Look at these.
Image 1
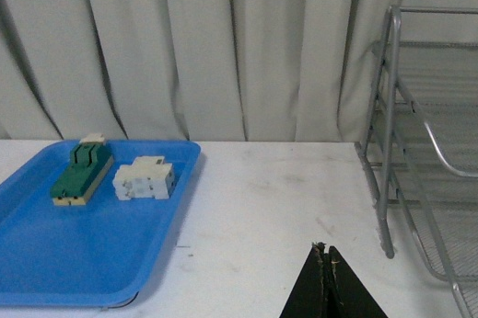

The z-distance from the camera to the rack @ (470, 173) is 327 mm.
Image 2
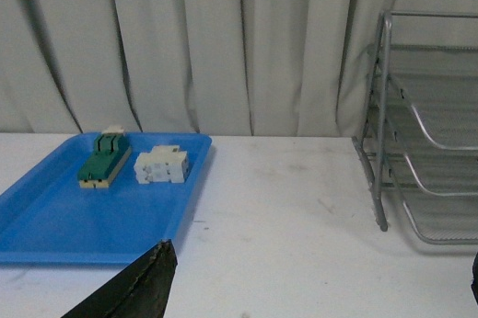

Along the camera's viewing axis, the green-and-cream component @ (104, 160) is 611 mm out.
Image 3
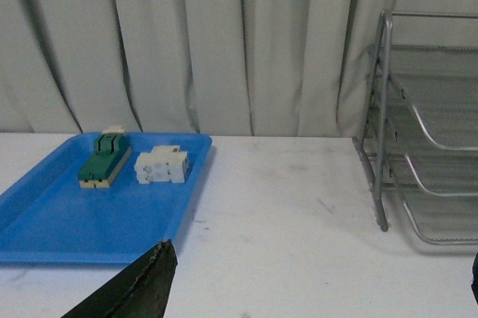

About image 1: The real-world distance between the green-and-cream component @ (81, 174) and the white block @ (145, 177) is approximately 107 mm.
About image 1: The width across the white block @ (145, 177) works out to 84 mm.
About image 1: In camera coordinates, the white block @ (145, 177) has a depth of 530 mm.
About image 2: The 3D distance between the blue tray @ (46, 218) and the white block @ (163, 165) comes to 179 mm.
